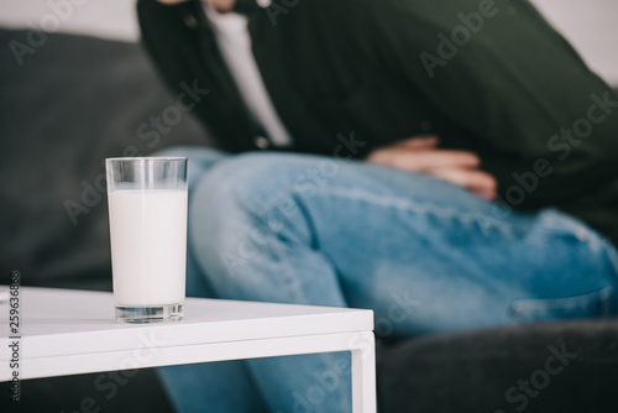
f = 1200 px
Q1. Would you say the glass of milk sits under 0.5 m away from the camera?
A1. nope

Q2. How distant is the glass of milk seen at (147, 238) from point (244, 174)? (Unit: metres)
A2. Approximately 0.36 m.

Q3. Tell me the distance from the viewpoint to point (564, 145). (Unit: metres)
A3. I'd say 1.50 m.

Q4. I need to know which is nearer the camera, point (387, 317) or point (165, 199).
A4. Closer: point (165, 199)

Q5. How much is the distance from point (165, 199) to point (564, 145)? (Unit: metres)
A5. It comes to 0.66 m.

Q6. Are the camera and point (244, 174) separated by more than 0.6 m?
A6. yep

